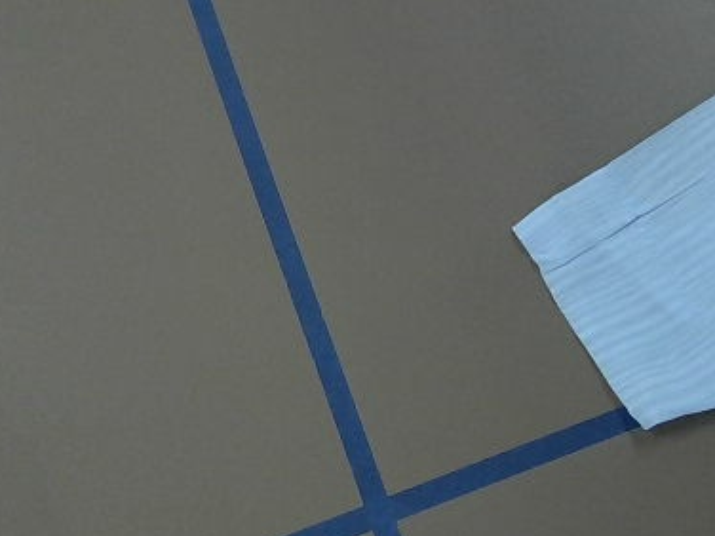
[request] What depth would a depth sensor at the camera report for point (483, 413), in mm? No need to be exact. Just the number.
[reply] 353
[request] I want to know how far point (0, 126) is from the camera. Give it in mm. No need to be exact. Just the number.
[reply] 403
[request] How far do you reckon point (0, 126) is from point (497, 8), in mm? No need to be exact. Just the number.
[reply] 227
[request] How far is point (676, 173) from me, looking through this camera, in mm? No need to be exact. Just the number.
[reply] 369
